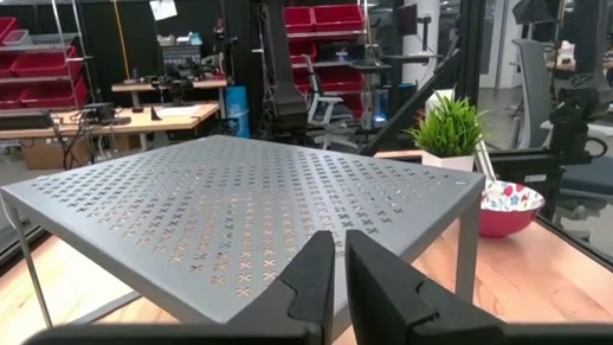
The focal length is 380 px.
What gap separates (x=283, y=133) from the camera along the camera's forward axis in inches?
28.61

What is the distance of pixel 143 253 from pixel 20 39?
4879mm

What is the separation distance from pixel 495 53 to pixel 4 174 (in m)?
4.653

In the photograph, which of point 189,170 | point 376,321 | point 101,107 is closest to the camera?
point 376,321

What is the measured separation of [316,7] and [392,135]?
12.932 ft

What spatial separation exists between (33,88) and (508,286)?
4585 mm

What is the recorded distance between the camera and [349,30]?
13.514ft

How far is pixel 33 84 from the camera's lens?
12.445 feet

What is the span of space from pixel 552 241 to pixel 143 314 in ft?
1.653

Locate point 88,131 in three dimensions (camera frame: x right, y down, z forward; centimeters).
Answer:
(-108.5, -20.5, 189.8)

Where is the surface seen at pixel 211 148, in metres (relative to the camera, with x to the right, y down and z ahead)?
(-0.100, -0.025, 0.404)

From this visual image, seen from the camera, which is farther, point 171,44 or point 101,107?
point 171,44

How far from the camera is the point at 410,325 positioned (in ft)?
0.194

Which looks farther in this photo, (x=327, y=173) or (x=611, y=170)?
(x=611, y=170)

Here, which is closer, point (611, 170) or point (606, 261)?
point (606, 261)

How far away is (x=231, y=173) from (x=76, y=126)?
2.014m

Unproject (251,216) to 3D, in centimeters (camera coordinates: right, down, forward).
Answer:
(-3.3, 2.6, 23.0)

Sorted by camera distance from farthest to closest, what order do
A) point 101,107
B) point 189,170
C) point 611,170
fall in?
point 101,107
point 611,170
point 189,170

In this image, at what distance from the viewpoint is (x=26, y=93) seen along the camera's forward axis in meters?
3.792

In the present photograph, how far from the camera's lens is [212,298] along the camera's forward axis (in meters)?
0.154

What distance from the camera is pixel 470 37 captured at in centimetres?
70.8

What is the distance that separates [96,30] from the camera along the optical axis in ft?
14.559

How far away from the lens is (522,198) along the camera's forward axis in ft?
1.712
